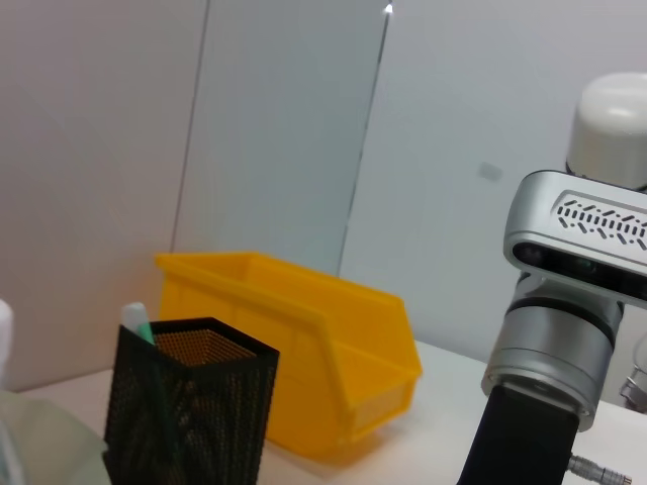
Need depth of the spot at (461, 136) from the camera.
A. 91.4 cm B. 141.1 cm
A
Please compute the straight-line distance between the spot at (461, 136) and the spot at (78, 86).
A. 35.6 cm B. 13.2 cm C. 21.6 cm D. 58.4 cm
D
Depth reading at the spot at (430, 157)?
A. 141.7 cm B. 93.5 cm C. 214.8 cm D. 61.7 cm
B
Would the spot at (78, 86) be more than 23 cm from the camera in this shot?
A. No B. Yes
B
how far is the spot at (430, 157) from the spot at (173, 100) in real life
A. 27.9 cm B. 46.5 cm
B
From the spot at (364, 135), how far is the spot at (269, 457)?
A. 93.3 cm B. 60.4 cm
B
How far from the camera would you say the spot at (269, 457) is?
A. 16.8 cm B. 48.4 cm C. 28.5 cm
B
The spot at (364, 135) — depth?
A. 50.5 cm B. 97.2 cm
B
